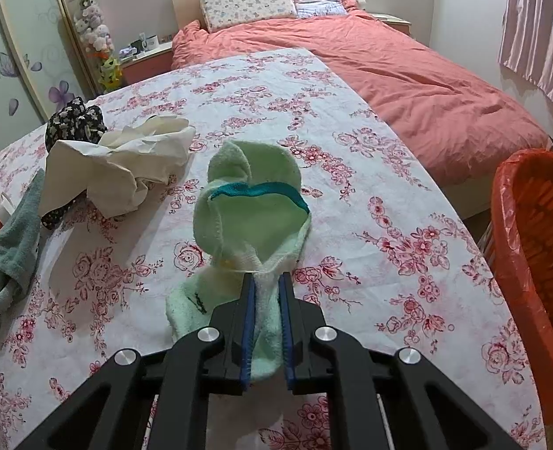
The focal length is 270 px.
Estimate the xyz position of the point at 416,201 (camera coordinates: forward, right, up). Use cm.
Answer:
(15.7, 8.9, 1.4)

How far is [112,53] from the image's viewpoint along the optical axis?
1.53m

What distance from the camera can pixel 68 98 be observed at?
137.9cm

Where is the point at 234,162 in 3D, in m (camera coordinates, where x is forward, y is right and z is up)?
(0.118, -0.019, 0.027)

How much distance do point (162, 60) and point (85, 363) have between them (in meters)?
2.01

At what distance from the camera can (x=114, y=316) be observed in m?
0.12

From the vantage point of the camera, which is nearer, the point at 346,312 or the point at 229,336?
the point at 229,336

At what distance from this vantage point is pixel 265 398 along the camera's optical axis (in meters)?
0.10

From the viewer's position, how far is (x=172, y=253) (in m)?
0.15

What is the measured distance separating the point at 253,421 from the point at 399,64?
126.5 cm

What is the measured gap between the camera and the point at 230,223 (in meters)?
0.12

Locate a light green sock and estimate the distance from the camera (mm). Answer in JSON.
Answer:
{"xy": [252, 210], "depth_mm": 124}

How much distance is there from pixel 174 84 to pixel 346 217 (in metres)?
0.29

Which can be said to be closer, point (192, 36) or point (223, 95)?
point (223, 95)

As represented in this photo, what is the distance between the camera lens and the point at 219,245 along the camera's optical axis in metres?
0.11

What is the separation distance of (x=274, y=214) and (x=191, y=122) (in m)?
0.16

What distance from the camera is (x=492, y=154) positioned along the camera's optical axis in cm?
58.3

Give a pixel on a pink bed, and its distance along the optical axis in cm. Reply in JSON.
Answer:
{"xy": [402, 74], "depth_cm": 86.9}

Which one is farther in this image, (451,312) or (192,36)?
(192,36)
